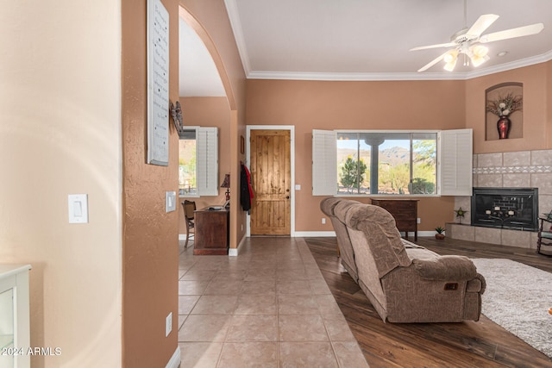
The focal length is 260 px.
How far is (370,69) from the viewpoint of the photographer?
556 cm

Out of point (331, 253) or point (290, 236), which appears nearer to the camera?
point (331, 253)

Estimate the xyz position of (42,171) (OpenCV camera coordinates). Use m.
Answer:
(-1.05, -0.05, 1.17)

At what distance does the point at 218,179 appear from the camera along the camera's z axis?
5922 mm

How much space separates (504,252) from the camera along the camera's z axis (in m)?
4.47

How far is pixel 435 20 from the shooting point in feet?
12.9

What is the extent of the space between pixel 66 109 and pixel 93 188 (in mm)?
378

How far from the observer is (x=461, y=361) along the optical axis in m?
1.78

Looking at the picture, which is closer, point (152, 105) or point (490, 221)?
point (152, 105)

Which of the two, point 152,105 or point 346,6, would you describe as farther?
point 346,6

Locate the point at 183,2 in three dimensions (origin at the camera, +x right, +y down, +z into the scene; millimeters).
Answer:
(-670, -1315, 1883)

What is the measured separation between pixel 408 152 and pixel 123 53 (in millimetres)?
5930

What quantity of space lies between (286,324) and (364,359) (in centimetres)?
68

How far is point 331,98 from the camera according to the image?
19.1 feet

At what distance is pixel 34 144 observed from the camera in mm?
1174

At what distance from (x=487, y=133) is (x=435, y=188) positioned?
1548 millimetres

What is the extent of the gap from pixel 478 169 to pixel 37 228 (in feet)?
22.8

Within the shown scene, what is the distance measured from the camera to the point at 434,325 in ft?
7.30

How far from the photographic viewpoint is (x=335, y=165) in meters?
5.69

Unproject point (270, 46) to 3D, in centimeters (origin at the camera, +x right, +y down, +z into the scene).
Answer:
(-10, -246, 464)

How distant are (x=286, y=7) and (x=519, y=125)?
5.20 meters

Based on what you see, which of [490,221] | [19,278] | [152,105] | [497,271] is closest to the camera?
[19,278]

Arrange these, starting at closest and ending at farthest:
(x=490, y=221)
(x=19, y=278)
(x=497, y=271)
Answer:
(x=19, y=278) → (x=497, y=271) → (x=490, y=221)
